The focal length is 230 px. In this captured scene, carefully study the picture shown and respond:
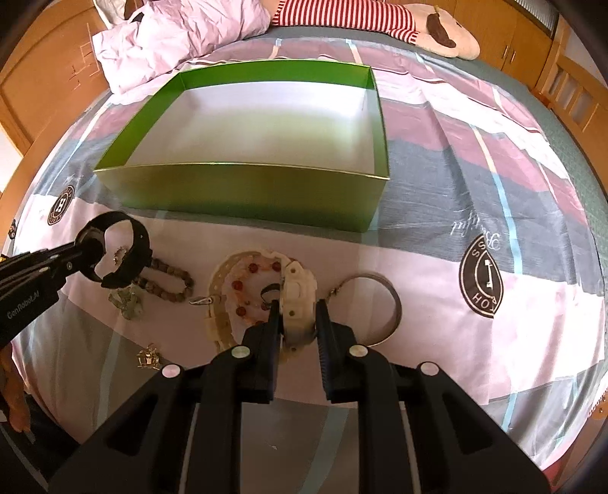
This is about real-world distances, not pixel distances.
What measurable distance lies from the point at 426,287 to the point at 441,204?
0.316 feet

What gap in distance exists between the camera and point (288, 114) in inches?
10.91

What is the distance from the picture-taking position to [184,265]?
0.628ft

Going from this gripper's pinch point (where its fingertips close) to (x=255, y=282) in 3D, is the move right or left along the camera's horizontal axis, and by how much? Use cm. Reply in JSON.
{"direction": "left", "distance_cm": 3.6}

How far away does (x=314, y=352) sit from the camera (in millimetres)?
161

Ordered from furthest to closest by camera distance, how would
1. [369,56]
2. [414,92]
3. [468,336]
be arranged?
[369,56]
[414,92]
[468,336]

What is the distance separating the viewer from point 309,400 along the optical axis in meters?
0.145

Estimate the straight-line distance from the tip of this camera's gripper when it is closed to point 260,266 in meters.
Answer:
0.067

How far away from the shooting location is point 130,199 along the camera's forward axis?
20.5 centimetres

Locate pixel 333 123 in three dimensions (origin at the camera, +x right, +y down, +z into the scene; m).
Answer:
(0.043, -0.158, 0.266)

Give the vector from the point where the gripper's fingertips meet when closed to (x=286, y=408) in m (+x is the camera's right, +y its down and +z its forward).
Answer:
(-0.011, 0.081, 0.013)

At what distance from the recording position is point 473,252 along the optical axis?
17.7cm

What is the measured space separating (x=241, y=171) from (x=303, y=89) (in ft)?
0.663

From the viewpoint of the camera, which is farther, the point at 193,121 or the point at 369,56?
the point at 369,56

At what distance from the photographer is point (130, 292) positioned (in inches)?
7.04

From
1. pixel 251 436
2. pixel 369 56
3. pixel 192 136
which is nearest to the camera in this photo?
pixel 251 436

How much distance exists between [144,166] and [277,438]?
236 millimetres

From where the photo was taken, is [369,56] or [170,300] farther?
[369,56]

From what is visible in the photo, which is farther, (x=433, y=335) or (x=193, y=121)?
(x=193, y=121)

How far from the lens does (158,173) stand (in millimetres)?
160

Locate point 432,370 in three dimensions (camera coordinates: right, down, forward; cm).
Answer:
(4.6, 4.2, 6.3)

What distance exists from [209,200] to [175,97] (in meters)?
0.218

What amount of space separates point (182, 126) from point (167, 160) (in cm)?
7.4

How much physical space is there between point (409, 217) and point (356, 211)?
6.9cm

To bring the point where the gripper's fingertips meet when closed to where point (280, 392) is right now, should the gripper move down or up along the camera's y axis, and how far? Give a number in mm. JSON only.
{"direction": "down", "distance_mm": 69}

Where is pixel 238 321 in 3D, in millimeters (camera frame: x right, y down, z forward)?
(-47, 56, 170)

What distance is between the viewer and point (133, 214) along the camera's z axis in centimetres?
21.9
